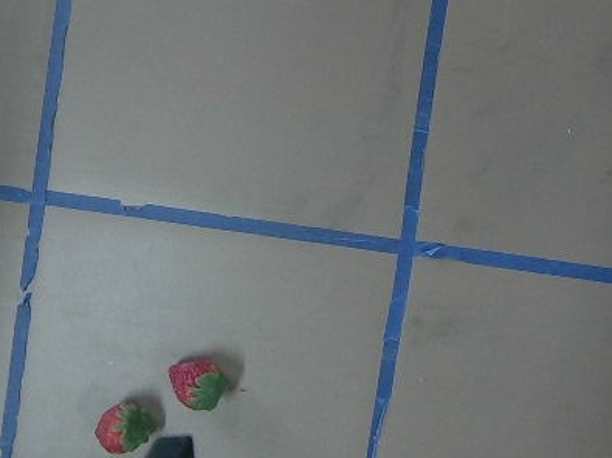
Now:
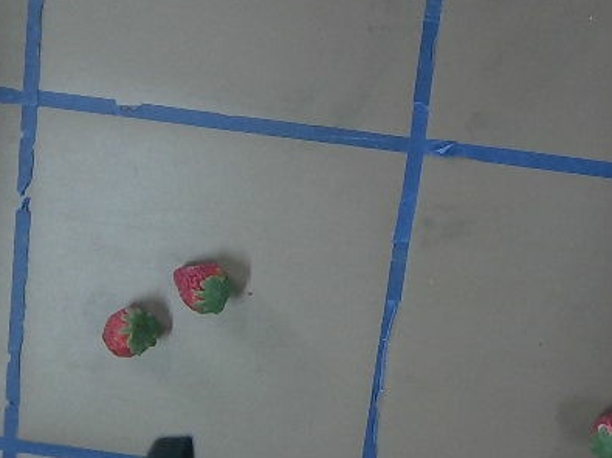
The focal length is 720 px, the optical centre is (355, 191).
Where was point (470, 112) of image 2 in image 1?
[457, 216]
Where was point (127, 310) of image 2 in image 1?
[122, 406]
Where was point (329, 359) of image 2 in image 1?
[319, 457]
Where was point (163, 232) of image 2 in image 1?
[160, 329]
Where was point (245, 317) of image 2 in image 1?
[238, 414]
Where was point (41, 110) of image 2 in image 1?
[48, 209]
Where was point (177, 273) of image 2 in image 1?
[172, 369]
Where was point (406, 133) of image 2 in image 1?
[397, 236]
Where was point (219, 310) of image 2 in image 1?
[212, 407]
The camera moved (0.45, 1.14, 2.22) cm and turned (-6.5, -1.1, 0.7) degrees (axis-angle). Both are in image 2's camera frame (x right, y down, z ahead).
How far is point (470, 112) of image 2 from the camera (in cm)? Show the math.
Match in image 1: (457, 216)
Lens distortion: small
With the camera's turn undone = (457, 216) rotated by (6.5, 1.1, -0.7) degrees = (471, 133)
Shift in y = 133 - 112 = 21 px
Pixels from centre = 133 - 191 = -58 px
Depth = (focal length * move down - pixels from centre * move ahead) / shift = (720 * 1.14 - (-58) * 2.22) / 21 = (820.8 - (-128.76)) / 21 = 949.56 / 21 = 45.2 cm
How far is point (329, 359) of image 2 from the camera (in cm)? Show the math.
Match in image 1: (319, 457)
Lens distortion: small
With the camera's turn undone = (319, 457) rotated by (6.5, 1.1, -0.7) degrees = (337, 368)
Shift in y = 368 - 359 = 9 px, too small to triangulate
Estimated depth: about 47.1 cm
